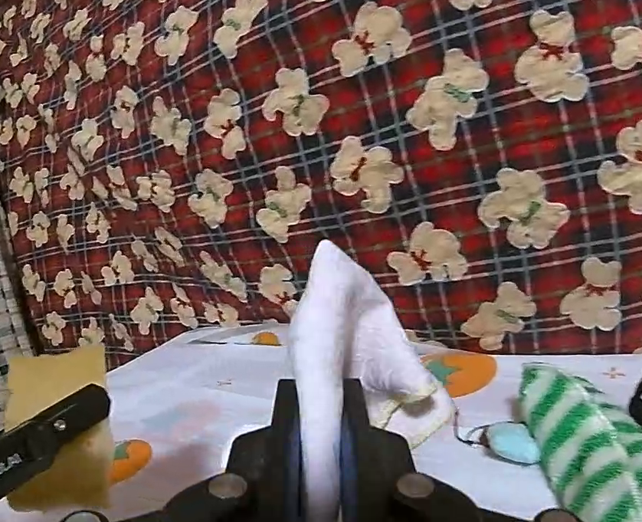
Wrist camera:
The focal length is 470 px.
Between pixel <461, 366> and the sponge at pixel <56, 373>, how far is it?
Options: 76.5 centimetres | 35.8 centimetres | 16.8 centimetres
35.8 centimetres
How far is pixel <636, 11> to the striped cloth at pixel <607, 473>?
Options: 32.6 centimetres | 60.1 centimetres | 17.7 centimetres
32.6 centimetres
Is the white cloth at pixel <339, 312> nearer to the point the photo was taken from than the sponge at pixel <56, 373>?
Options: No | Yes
Yes
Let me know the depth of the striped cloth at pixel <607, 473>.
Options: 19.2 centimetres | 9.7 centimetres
19.2 centimetres
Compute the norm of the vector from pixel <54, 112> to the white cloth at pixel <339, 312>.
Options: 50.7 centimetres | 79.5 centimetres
79.5 centimetres
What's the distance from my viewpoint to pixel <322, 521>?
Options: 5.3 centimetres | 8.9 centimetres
8.9 centimetres
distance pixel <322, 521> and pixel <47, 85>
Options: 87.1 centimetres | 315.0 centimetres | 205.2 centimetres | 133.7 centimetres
87.1 centimetres
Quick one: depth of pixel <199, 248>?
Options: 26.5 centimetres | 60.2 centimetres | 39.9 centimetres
60.2 centimetres
